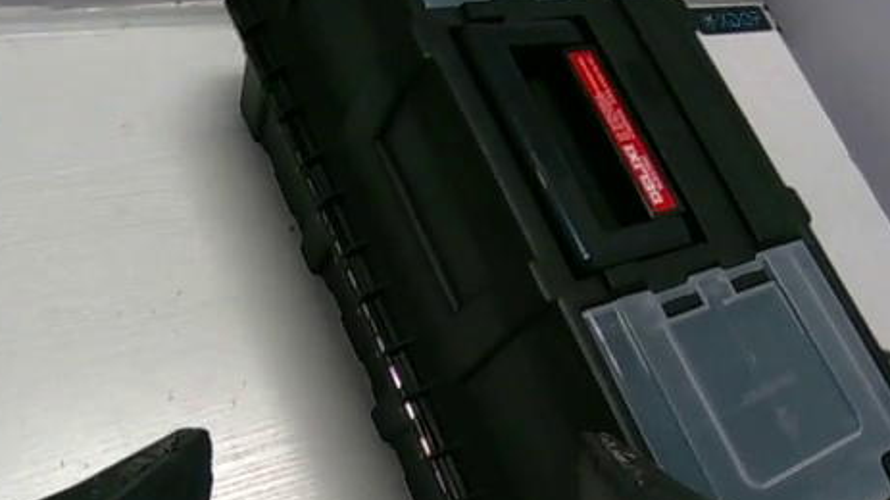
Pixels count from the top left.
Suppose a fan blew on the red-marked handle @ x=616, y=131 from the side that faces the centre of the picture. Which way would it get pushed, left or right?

right

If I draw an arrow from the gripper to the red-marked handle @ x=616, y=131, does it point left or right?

right

